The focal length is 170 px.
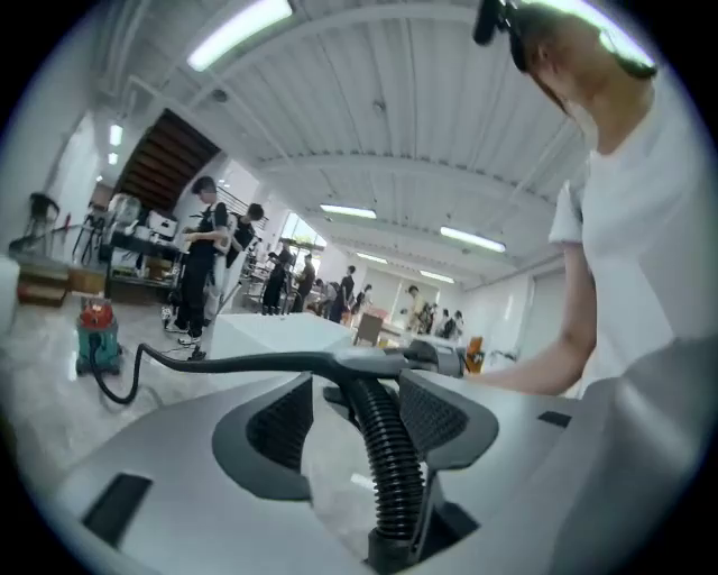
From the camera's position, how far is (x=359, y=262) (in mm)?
5247

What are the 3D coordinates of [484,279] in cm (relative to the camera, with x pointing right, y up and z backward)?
(376.6, 32.0, -435.6)

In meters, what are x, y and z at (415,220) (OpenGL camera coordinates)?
(1.218, 1.447, -3.299)

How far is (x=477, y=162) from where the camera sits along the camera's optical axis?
1.451 meters

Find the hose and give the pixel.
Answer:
[386, 449]

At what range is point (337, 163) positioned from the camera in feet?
6.946

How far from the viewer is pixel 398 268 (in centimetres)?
493.7

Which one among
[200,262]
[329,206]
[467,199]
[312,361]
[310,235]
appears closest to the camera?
[312,361]

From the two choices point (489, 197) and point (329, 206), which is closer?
point (489, 197)

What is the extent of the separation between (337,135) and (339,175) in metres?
0.861

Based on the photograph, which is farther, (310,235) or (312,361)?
(310,235)

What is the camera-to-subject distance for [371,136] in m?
1.635

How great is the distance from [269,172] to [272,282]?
88.19 inches

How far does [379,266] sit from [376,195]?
2.451 m

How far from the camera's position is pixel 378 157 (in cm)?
194.3

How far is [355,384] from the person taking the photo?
0.154 metres

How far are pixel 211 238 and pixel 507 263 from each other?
4.914m

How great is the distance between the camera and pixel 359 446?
95.9 centimetres
